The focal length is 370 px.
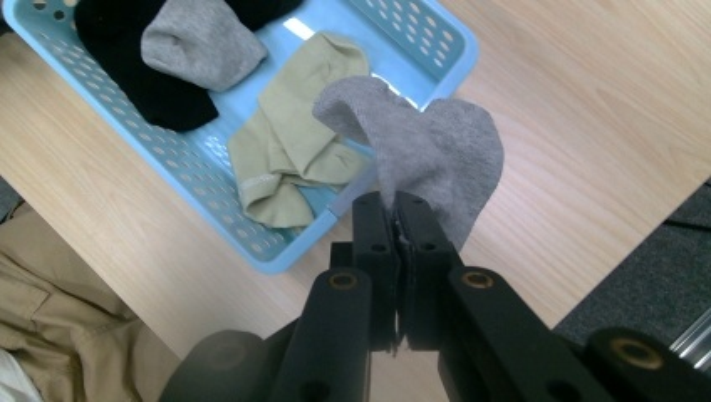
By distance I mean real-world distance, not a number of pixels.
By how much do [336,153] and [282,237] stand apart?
0.278ft

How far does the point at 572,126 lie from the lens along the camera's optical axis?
306 mm

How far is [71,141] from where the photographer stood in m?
0.361

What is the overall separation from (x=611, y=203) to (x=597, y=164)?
0.034 meters

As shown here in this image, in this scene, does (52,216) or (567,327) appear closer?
(52,216)

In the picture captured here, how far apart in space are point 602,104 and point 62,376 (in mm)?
645

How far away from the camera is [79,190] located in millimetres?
361

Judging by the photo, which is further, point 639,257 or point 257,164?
point 639,257

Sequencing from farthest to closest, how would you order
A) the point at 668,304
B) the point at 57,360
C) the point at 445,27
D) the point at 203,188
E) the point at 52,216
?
1. the point at 668,304
2. the point at 57,360
3. the point at 52,216
4. the point at 203,188
5. the point at 445,27

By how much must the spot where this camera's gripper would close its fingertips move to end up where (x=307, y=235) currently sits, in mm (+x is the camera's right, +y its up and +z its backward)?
(-41, -17, -134)

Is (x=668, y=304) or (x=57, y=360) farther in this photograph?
(x=668, y=304)

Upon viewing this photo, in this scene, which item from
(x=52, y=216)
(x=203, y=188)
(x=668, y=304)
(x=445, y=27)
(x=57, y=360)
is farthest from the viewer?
(x=668, y=304)

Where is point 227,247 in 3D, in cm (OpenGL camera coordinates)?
(-12.0, -4.4, -34.3)

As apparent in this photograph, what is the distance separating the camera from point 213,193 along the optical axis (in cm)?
28.7

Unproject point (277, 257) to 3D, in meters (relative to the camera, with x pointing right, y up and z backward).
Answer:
(-0.053, -0.039, -0.250)

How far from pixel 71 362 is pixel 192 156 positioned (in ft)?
1.112

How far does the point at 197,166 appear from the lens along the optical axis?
0.986 feet

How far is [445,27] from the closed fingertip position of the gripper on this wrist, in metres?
0.184

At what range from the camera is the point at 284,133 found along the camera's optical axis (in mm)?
317

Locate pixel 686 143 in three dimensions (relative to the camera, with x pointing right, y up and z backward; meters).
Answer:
(0.273, 0.047, -0.298)

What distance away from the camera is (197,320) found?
35.0 centimetres

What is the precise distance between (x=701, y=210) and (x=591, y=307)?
0.363 meters

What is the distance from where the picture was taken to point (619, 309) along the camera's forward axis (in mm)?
945

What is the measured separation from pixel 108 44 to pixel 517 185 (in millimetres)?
380

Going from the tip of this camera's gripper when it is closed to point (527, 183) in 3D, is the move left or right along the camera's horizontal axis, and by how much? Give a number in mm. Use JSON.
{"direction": "right", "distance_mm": 139}

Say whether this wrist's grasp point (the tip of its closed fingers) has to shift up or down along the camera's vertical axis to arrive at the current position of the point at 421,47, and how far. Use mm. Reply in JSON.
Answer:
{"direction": "up", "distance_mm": 129}

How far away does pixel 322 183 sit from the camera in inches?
12.21
